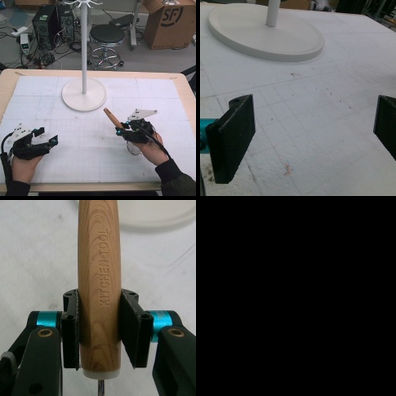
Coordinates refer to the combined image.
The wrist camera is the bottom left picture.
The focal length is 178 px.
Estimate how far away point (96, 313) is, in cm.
8.8
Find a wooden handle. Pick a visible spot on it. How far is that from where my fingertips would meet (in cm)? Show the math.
Where the fingertips would meet: pixel (94, 308), depth ≈ 11.2 cm
Wooden handle: pixel (99, 282), depth ≈ 8.6 cm
Ahead = object depth - fingertip depth = 8.6 - 11.2 = -2.6 cm
Right of the fingertips ≈ 0.1 cm
Down from the fingertips ≈ -1.4 cm
Straight-line distance = sqrt(ahead^2 + right^2 + down^2) = sqrt((-2.6)^2 + 0.1^2 + (-1.4)^2) = 3.0 cm
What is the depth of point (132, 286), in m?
0.192
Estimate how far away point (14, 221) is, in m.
0.260
